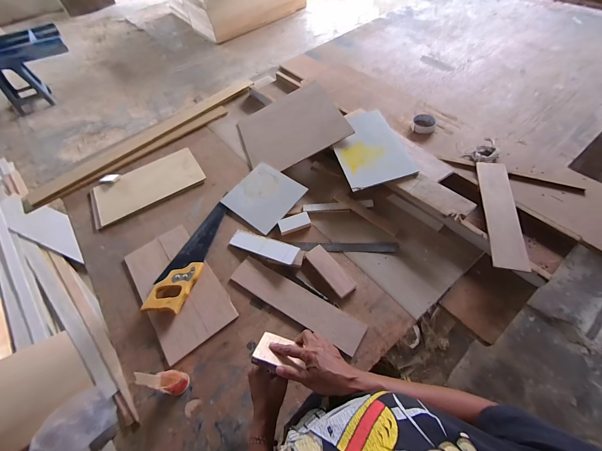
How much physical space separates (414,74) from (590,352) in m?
1.545

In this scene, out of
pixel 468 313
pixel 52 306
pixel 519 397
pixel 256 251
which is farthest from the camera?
pixel 52 306

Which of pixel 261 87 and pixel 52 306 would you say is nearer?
pixel 261 87

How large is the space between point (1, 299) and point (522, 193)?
8.162 feet

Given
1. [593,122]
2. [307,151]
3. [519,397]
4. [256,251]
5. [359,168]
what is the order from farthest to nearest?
[519,397] > [593,122] > [307,151] > [359,168] > [256,251]

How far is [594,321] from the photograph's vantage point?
4.512 ft

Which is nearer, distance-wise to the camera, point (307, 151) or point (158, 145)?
point (307, 151)

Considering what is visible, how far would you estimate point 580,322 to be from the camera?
1.370m

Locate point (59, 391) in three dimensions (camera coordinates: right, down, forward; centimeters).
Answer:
(-117.6, 80.8, 132.7)

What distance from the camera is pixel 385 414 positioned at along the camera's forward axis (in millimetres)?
311

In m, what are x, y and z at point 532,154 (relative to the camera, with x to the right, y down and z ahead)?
(0.805, -0.247, 0.948)

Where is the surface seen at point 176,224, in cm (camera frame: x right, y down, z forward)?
(-37.7, -0.2, 82.7)

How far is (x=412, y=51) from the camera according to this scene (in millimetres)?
1428

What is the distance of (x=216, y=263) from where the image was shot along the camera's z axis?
2.409ft

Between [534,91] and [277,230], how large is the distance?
1318 mm

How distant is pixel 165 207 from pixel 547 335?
1.783 m

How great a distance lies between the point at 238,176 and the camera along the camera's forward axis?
0.953 m

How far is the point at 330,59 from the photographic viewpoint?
4.912ft

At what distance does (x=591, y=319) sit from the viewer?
1379mm

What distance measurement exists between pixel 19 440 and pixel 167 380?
1.230 m

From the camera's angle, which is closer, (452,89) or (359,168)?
(359,168)

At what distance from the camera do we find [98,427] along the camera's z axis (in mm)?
1169

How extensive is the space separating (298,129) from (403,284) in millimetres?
625
